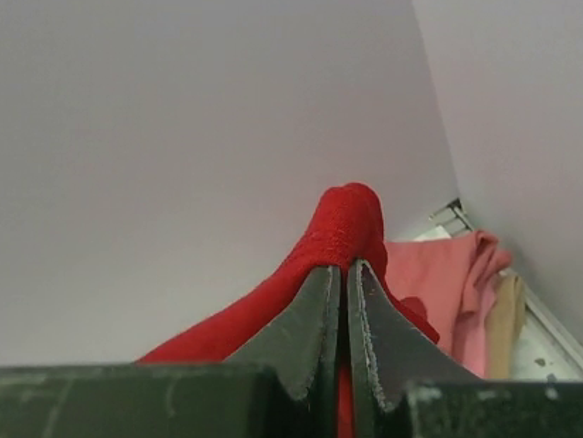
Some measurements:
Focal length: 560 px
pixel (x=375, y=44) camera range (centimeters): 71.4
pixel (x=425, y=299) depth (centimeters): 70.8
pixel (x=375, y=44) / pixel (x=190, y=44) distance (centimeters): 23.7
